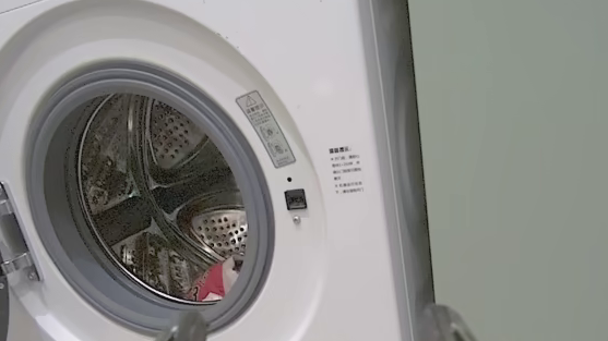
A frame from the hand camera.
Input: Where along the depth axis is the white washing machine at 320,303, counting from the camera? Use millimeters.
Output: 592mm
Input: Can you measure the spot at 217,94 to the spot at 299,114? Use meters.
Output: 0.098m
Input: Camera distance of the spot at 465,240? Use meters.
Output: 0.532m
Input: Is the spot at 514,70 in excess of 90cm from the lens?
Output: no
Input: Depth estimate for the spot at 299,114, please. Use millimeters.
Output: 540mm
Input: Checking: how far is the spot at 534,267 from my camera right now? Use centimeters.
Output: 52.1cm
